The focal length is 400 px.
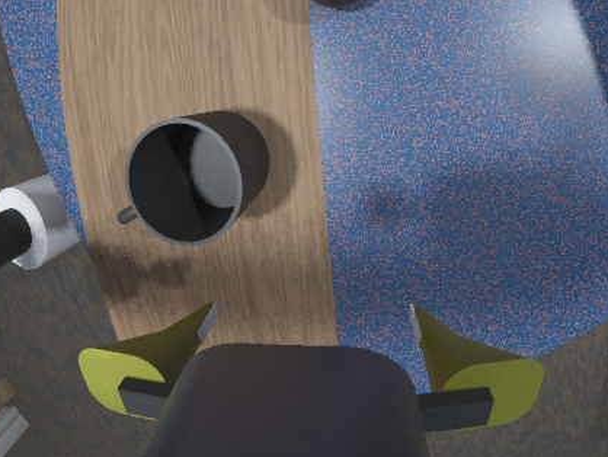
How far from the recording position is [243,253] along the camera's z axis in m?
0.339

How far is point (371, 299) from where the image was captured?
1.116 ft

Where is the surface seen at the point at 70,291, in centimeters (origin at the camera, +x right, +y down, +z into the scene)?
(-103.8, 30.3, 155.3)

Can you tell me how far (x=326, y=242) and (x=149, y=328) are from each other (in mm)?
209

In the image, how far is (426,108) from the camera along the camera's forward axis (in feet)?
0.921

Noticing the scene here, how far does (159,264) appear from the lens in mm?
354

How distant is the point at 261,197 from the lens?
32.0cm

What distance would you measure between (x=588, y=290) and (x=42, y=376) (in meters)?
2.425

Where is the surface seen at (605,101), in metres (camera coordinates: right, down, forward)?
(0.257, -0.102, 0.256)

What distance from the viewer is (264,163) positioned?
28.9 cm

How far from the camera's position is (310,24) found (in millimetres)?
270

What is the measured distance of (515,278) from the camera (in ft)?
1.047

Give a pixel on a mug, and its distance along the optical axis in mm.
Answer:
(194, 175), 316 mm
